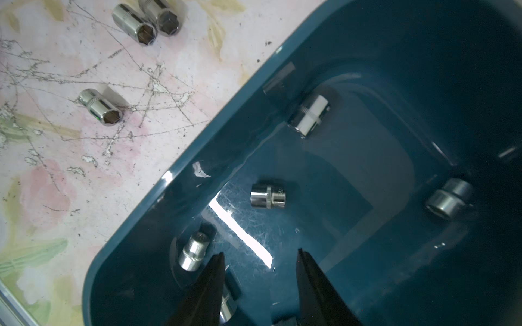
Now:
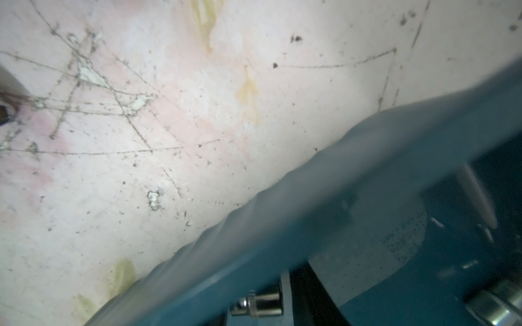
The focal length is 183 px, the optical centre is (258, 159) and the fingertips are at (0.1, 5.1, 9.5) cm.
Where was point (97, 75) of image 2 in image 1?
[162, 87]
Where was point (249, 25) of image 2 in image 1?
[241, 42]
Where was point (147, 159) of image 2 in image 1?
[191, 131]
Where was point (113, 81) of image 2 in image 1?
[170, 88]
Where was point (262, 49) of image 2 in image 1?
[250, 53]
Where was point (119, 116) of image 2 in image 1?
[174, 107]
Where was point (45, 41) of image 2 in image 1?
[136, 75]
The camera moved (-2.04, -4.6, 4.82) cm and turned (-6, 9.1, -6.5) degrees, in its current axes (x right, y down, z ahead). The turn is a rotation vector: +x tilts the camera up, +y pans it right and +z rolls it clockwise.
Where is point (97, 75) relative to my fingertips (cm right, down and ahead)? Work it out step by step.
In image 1: (162, 87)
Lens distortion: small, but non-square pixels can throw off triangulation
Depth by eye ≈ 8.7 cm
Right of the camera ≈ -7.6 cm
Down from the camera ≈ -3.7 cm
Offset = (right, down, depth) - fingertips = (-7.6, -3.7, 8.7) - (0.1, 5.1, 9.5) = (-7.7, -8.8, -0.8) cm
Between the fingers? no
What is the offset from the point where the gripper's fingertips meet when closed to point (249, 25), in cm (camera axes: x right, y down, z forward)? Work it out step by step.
In image 1: (241, 42)
Lens distortion: small, but non-square pixels can throw off triangulation
Depth by eye ≈ 8.1 cm
Right of the camera ≈ -0.4 cm
Down from the camera ≈ -5.6 cm
Offset = (right, down, depth) - fingertips = (-0.4, -5.6, 8.1) - (0.1, 5.1, 9.5) = (-0.5, -10.7, -1.4) cm
Between the fingers? no
